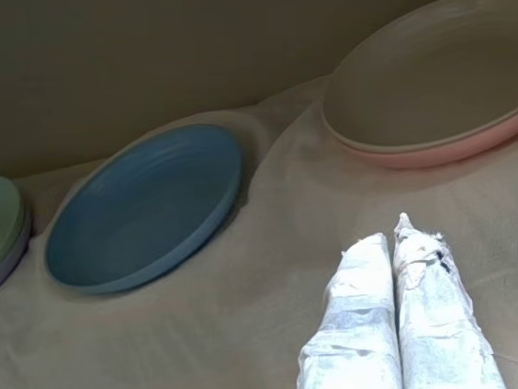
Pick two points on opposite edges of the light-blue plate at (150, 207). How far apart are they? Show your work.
True size ≈ 19.1 cm
Opposite edges: (70, 288), (227, 130)
Size in pixels = sqrt((227 - 70)^2 + (288 - 130)^2) = 223 px
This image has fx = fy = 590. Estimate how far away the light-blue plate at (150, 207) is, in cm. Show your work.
Distance = focal length * true size / size in pixels = 590 * 19.1 / 223 = 50.5 cm
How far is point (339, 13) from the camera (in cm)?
60.9
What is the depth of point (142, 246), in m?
0.505
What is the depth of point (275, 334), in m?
0.437
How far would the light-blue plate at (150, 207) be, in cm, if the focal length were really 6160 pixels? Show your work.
Distance = focal length * true size / size in pixels = 6160 * 19.1 / 223 = 527.6 cm
